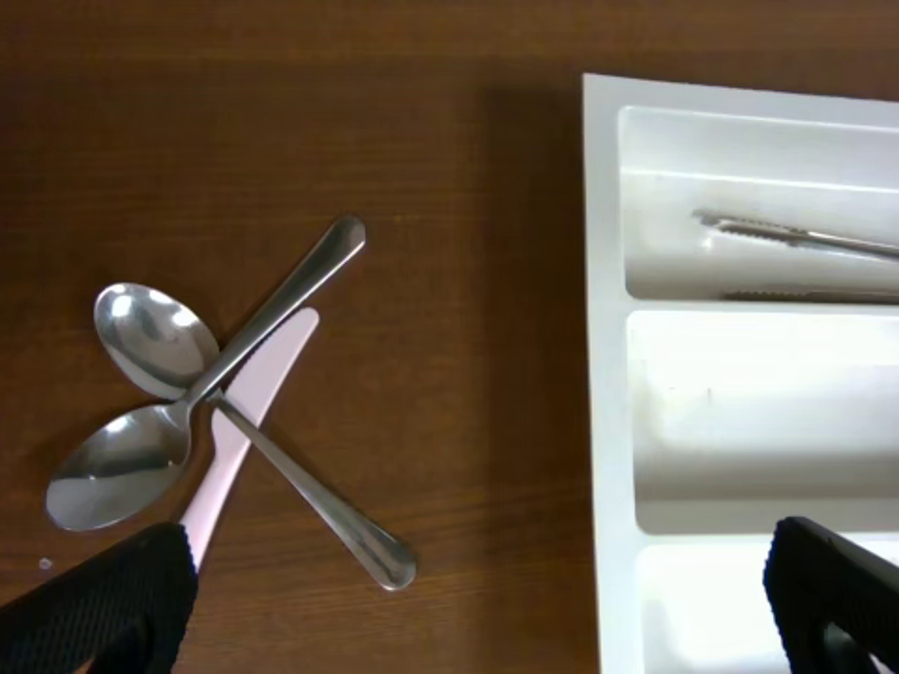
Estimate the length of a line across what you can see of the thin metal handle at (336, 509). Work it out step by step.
Actual span ≈ 12.3 cm
Opposite edges: (224, 397), (409, 582)
Span in the image = √((409 - 224)² + (582 - 397)²) = 262 px
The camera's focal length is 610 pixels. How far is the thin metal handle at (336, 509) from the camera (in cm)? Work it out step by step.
Distance from the camera = focal length · actual span / span in the image = 610 · 12.3 / 262 = 28.6 cm
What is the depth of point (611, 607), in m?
0.24
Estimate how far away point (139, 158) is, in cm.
31.4
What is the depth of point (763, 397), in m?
0.32
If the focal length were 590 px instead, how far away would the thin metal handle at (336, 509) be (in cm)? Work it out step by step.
Distance from the camera = focal length · actual span / span in the image = 590 · 12.3 / 262 = 27.7 cm
